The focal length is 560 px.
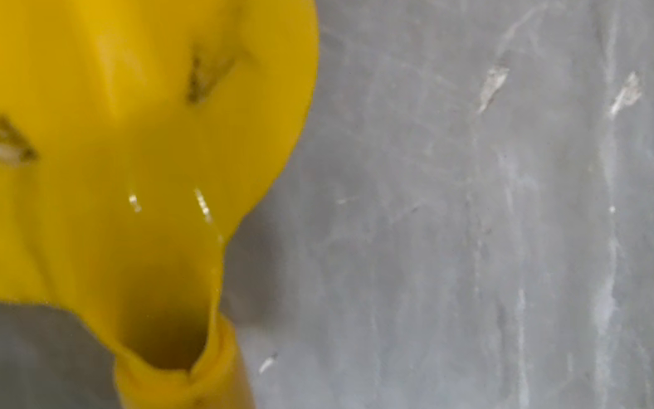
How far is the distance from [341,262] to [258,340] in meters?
0.022

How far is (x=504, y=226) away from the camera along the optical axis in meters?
0.140

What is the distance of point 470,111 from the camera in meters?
0.124

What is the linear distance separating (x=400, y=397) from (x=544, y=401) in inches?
1.98

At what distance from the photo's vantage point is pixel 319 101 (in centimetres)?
10.3

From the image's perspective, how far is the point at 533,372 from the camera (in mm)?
164

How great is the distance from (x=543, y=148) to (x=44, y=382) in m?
0.115

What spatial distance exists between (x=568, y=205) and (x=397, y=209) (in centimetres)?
5.2

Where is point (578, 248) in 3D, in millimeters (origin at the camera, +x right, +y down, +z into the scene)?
(61, 9, 157)

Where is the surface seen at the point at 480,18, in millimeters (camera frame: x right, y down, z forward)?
(30, -36, 117)

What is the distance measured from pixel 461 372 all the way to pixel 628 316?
0.196 ft

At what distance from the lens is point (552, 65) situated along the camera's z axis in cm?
13.2

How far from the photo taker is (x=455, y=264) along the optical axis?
136 mm

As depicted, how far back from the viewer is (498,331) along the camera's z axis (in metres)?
0.151

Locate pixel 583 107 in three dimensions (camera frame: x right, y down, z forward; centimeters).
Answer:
(5.8, -2.2, 14.2)

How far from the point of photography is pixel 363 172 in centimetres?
11.4

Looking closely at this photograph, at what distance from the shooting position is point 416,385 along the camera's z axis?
141 mm
